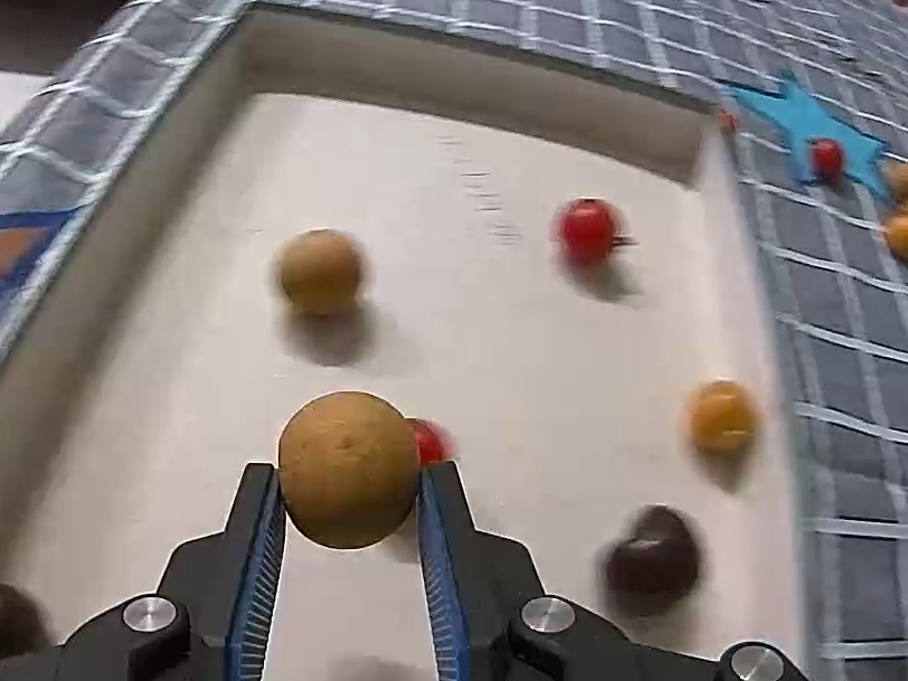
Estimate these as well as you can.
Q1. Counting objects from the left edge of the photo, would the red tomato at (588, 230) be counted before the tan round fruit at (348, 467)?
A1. no

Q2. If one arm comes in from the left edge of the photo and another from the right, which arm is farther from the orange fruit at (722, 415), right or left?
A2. left

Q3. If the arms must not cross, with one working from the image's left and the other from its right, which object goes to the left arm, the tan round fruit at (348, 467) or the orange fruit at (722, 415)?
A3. the tan round fruit

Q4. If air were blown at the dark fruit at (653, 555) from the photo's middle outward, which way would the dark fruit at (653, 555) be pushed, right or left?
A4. right

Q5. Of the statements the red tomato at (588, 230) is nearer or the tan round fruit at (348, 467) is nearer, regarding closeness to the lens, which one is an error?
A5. the red tomato is nearer

